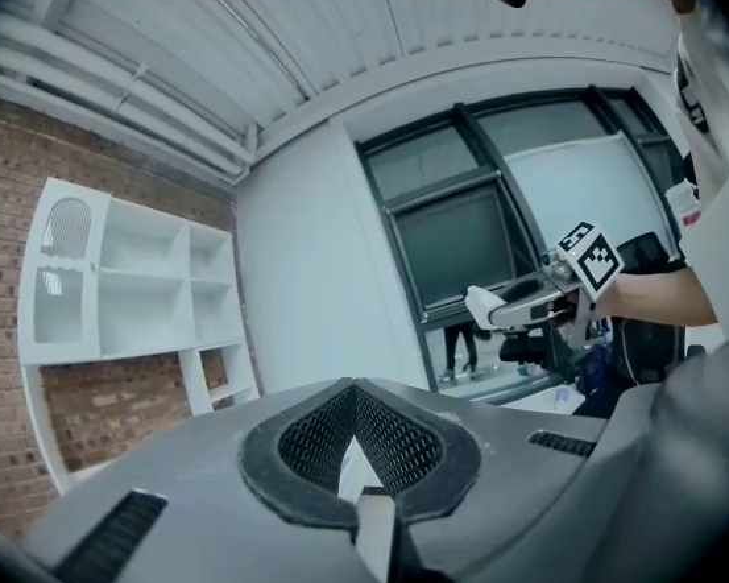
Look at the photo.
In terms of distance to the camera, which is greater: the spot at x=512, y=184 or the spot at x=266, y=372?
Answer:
the spot at x=266, y=372
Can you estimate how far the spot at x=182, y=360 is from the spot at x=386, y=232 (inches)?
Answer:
55.9 in
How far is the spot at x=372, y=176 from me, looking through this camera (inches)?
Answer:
59.1 in
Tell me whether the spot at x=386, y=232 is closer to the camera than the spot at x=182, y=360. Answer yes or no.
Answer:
no
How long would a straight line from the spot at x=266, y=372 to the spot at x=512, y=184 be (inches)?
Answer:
87.1 in
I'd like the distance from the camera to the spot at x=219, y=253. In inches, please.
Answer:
42.0 in
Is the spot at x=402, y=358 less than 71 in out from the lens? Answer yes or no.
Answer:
yes
